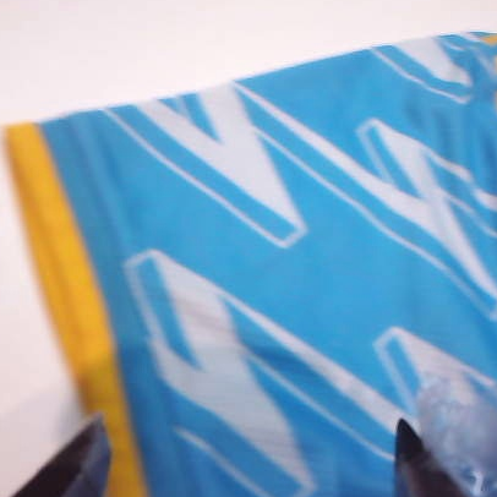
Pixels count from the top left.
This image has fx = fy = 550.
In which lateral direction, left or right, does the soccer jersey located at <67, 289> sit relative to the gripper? left
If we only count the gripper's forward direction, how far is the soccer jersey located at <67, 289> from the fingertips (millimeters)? 84
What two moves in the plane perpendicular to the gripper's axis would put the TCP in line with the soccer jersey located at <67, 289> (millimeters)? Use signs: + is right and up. [-69, -30]
